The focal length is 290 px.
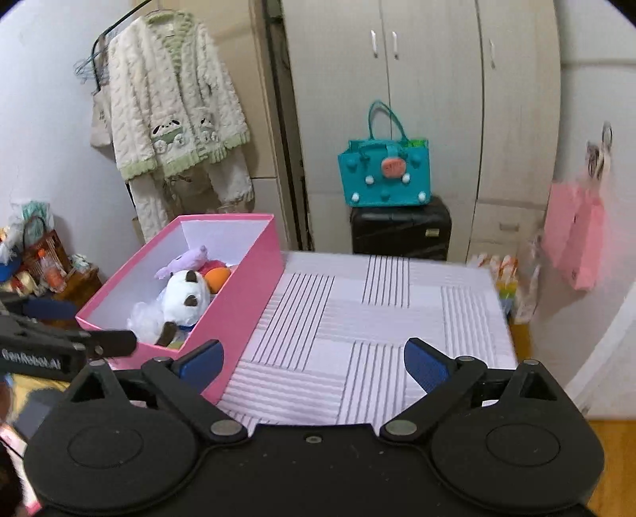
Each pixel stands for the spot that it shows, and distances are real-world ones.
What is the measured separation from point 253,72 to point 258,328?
1121 millimetres

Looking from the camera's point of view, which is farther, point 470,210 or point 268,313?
point 470,210

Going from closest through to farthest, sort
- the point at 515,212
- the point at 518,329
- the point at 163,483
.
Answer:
the point at 163,483, the point at 515,212, the point at 518,329

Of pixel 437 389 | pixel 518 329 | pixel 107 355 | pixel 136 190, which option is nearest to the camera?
pixel 437 389

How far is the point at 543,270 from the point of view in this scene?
0.94 metres

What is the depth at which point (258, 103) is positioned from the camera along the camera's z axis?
43.70 inches

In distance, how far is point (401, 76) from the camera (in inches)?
32.78

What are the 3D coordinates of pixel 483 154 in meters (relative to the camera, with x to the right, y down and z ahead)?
(0.649, -0.466, 0.920)

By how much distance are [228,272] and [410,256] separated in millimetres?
725

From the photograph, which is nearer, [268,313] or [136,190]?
[268,313]

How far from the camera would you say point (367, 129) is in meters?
0.99

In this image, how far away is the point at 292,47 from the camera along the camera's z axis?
2.752ft

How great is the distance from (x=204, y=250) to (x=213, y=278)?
0.155 feet

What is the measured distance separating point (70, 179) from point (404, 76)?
152.1 centimetres

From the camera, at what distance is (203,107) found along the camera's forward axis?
3.144 feet

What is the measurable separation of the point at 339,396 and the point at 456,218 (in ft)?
3.43

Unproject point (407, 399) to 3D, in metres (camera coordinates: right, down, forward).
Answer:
(0.110, 0.143, 0.311)

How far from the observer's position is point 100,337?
0.479ft

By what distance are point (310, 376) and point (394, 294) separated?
194mm

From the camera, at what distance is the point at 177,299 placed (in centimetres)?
38.3

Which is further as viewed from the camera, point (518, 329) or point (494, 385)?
point (518, 329)

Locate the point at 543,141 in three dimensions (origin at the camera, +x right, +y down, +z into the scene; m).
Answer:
(0.892, -0.523, 0.797)

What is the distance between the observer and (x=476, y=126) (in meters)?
0.87
